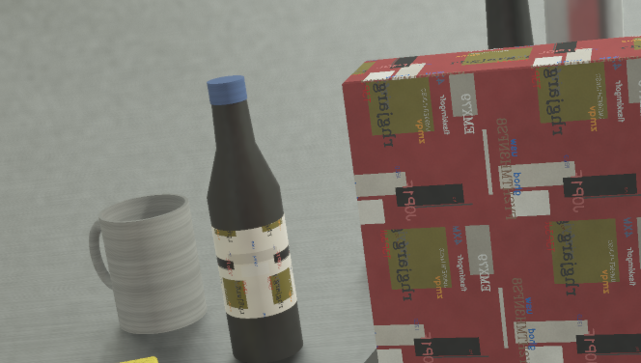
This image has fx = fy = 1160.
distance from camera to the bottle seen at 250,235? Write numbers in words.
ninety-two centimetres
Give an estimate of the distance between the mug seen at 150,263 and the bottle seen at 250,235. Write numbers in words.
fourteen centimetres
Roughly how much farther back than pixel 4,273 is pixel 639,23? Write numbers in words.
ninety-six centimetres
